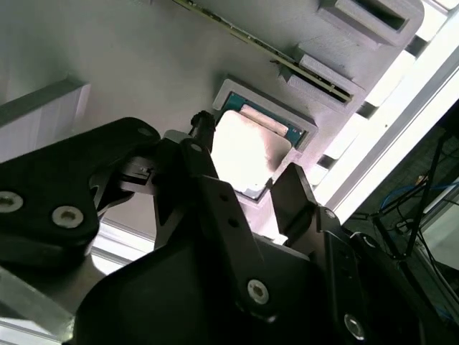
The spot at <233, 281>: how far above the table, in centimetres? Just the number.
12

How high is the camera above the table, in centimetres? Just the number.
16

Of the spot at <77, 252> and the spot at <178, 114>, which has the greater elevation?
spot at <77, 252>

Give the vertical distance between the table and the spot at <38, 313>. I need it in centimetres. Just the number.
13

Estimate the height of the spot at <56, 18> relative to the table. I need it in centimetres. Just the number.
0

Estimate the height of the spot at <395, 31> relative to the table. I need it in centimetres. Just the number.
3

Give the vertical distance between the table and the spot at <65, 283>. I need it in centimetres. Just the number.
12

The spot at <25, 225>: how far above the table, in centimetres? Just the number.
12

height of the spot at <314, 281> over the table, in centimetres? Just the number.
11

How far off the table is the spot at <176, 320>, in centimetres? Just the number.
13

